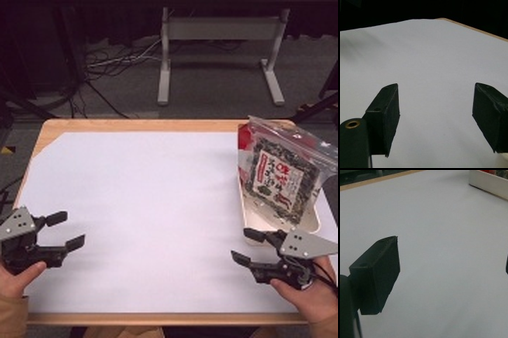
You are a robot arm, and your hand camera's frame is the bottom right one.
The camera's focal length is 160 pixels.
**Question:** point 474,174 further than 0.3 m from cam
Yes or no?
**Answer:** Yes.

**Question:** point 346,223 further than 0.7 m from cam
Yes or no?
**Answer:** No.

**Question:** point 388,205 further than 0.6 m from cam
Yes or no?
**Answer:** No.

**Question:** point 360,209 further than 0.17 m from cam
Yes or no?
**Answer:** Yes.

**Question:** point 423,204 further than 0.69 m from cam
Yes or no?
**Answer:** No.

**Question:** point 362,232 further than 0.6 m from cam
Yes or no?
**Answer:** No.

